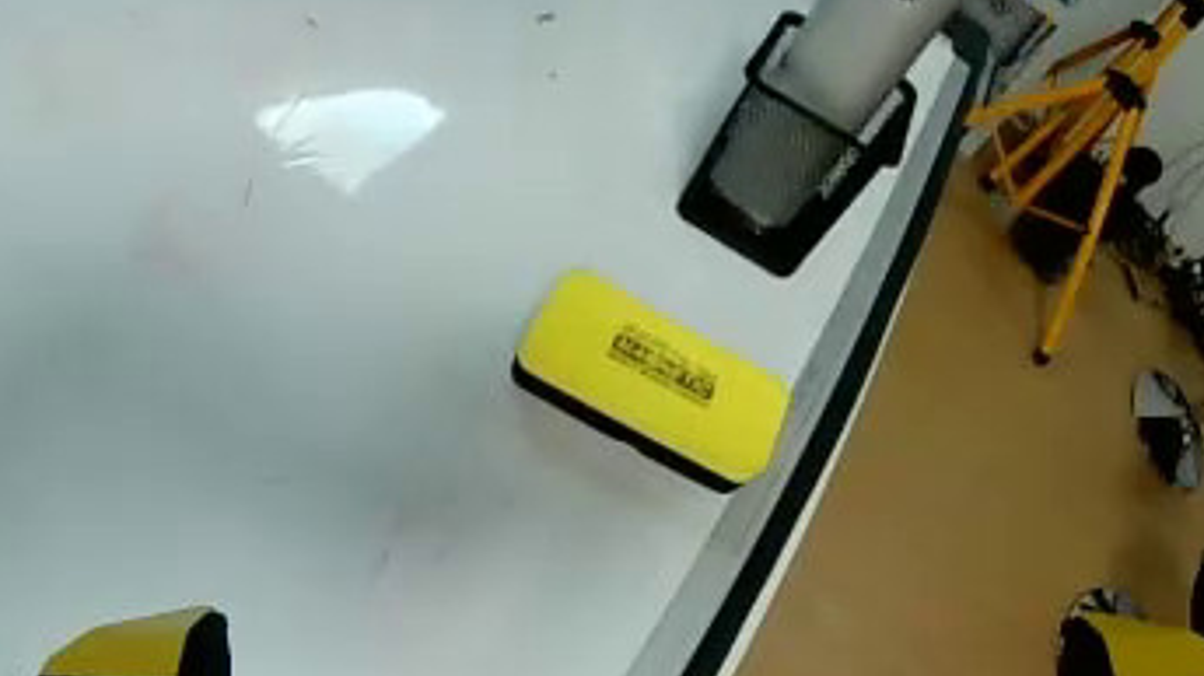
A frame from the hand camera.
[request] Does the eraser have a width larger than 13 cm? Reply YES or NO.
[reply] NO
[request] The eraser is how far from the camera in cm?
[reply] 29.4
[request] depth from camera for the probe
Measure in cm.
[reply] 28.0
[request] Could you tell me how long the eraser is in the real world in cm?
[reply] 11.1
